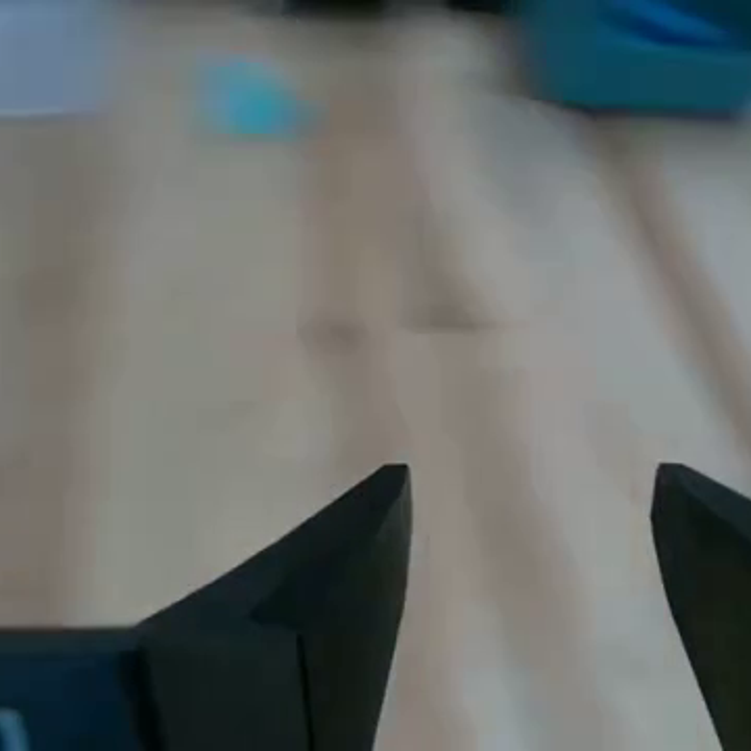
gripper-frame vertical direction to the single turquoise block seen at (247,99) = up
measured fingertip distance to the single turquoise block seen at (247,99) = 13.9 in
